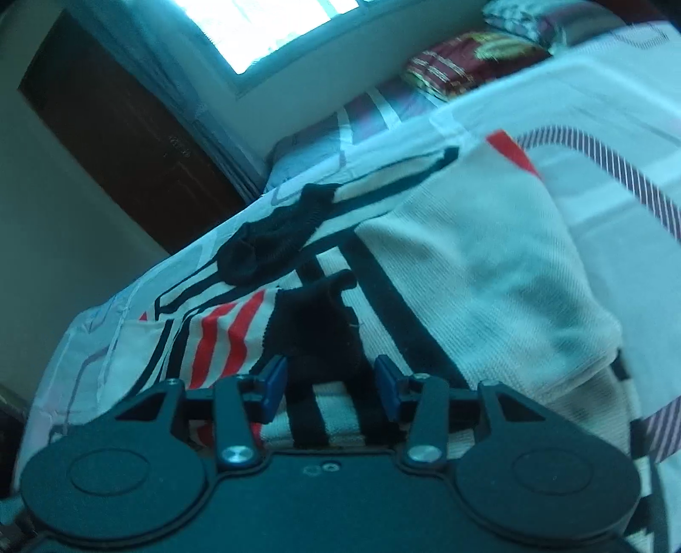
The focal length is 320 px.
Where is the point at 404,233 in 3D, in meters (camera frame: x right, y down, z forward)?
(0.047, -0.039, 0.204)

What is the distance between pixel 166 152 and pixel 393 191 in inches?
77.34

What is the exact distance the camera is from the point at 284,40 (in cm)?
138.1

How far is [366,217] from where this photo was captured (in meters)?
0.258

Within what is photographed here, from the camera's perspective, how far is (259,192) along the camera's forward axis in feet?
5.652

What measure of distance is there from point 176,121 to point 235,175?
528 millimetres

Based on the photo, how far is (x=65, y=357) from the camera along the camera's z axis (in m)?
0.573

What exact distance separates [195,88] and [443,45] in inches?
50.88

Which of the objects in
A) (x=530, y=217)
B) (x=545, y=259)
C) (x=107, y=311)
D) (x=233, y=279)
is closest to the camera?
(x=545, y=259)

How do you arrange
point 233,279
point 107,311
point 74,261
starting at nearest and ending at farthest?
point 233,279, point 107,311, point 74,261

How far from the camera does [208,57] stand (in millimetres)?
1324

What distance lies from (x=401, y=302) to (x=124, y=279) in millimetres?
2283

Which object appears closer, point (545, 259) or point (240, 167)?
point (545, 259)

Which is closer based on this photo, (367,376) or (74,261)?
(367,376)

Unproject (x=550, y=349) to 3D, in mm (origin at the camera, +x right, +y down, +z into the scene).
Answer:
(96, 25, 116)

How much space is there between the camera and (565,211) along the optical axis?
0.160 meters

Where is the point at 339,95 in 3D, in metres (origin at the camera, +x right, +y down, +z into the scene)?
(0.029, -1.089, 1.520)

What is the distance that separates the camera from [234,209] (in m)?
1.977

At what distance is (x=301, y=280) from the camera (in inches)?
9.33

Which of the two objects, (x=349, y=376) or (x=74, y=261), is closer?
(x=349, y=376)

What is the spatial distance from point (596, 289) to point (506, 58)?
1130 mm

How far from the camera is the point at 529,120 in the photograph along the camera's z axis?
0.735ft

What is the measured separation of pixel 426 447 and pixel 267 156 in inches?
74.53
